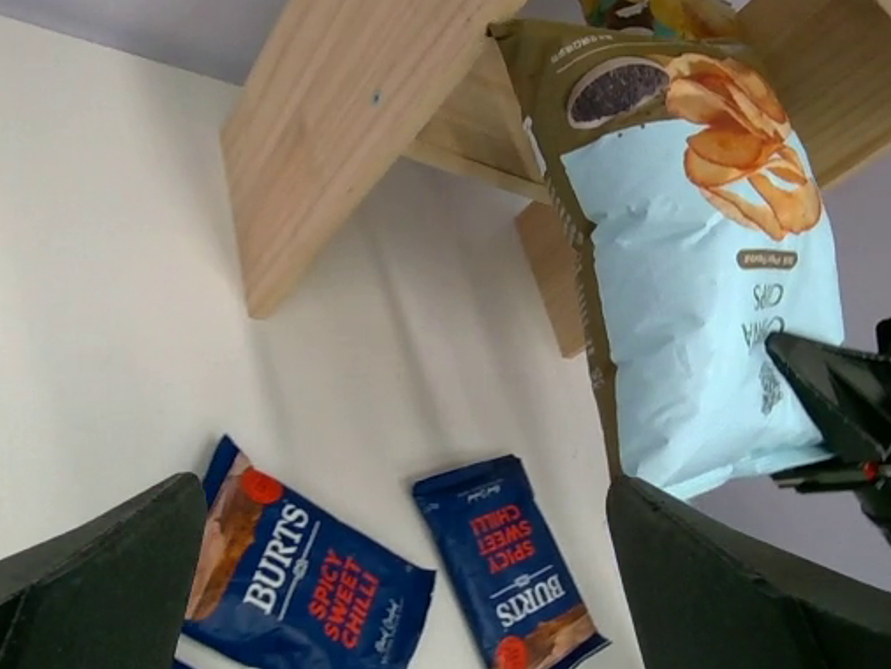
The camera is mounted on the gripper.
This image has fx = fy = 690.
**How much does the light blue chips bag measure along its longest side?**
0.233 m

